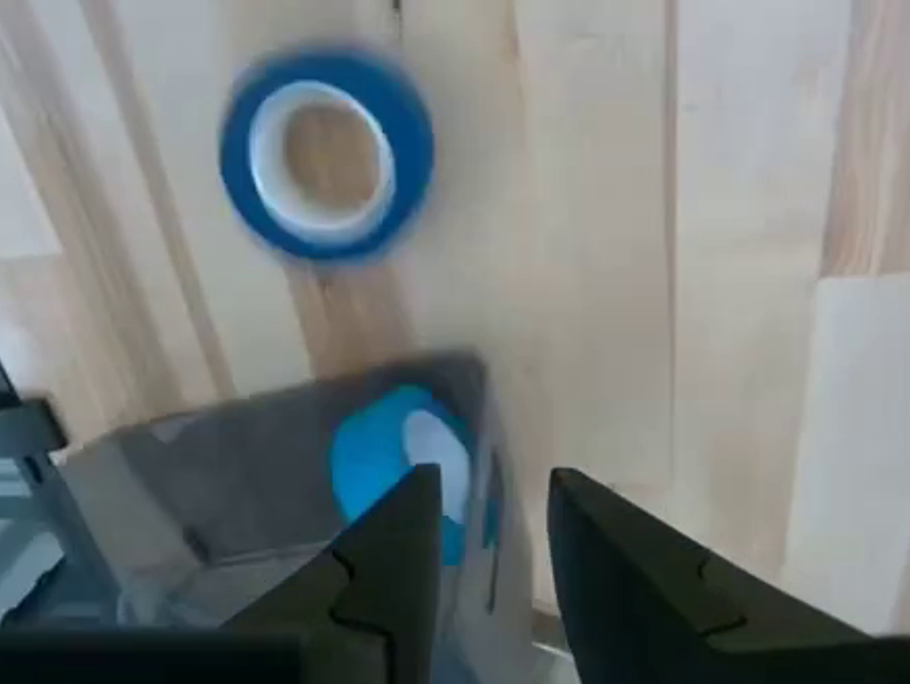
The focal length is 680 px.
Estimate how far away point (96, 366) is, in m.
0.283
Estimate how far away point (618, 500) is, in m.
0.090
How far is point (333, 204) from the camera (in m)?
0.230
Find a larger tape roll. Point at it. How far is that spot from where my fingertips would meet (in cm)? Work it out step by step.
Where the fingertips would meet: pixel (499, 493), depth ≈ 10.9 cm
Larger tape roll: pixel (333, 86), depth ≈ 19.9 cm
Ahead = object depth - fingertip depth = 19.9 - 10.9 = 9.0 cm
Right of the fingertips ≈ -4.0 cm
Down from the fingertips ≈ -10.4 cm
Total distance = √(ahead² + right² + down²) = √(9.0² + (-4.0)² + (-10.4)²) = 14.3 cm
